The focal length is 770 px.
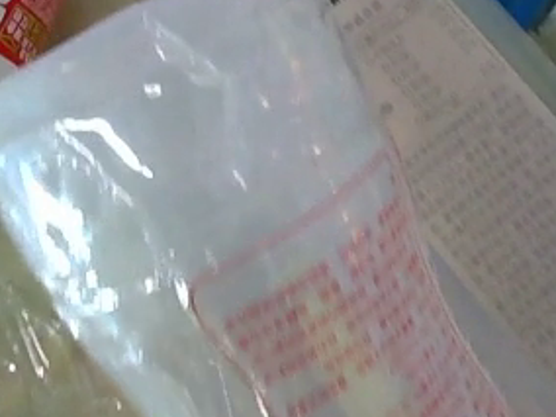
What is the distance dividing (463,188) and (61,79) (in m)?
0.074

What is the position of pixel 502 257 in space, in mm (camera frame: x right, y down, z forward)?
(40, 9, 134)

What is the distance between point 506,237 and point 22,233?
3.21 inches

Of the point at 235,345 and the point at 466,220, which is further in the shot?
the point at 466,220

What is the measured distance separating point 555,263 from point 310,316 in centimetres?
6.0

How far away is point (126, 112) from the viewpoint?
94mm

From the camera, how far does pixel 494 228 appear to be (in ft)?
0.444

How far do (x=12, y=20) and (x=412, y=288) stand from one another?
11.7 cm

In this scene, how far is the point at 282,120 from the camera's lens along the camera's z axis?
96 mm

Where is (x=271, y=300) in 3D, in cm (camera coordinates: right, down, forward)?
(-0.1, 1.1, 9.3)

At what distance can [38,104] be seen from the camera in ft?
0.315

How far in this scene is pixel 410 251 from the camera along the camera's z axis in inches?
4.07

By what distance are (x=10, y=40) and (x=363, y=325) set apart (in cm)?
11.8

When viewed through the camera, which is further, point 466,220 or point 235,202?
point 466,220

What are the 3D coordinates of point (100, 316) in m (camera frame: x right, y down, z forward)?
(-0.022, 0.014, 0.098)

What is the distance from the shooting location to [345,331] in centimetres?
9.6

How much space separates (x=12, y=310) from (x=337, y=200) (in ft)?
0.284

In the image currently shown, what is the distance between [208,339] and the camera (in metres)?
0.094

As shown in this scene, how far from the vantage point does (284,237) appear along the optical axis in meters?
0.094

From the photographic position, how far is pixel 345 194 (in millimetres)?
96

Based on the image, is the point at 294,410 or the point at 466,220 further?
the point at 466,220
